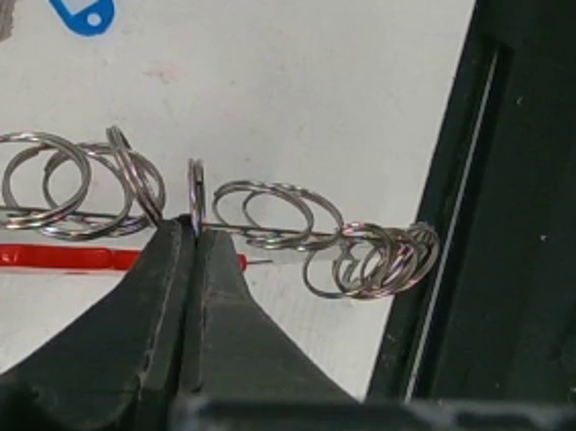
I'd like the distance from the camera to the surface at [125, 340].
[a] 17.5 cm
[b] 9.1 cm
b
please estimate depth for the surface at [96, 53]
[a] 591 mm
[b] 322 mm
b
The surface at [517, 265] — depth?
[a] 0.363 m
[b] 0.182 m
a
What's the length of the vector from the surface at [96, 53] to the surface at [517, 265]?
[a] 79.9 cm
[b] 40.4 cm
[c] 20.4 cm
c
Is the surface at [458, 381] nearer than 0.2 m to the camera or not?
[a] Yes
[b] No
b
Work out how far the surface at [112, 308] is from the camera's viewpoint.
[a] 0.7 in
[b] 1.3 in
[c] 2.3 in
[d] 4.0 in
d
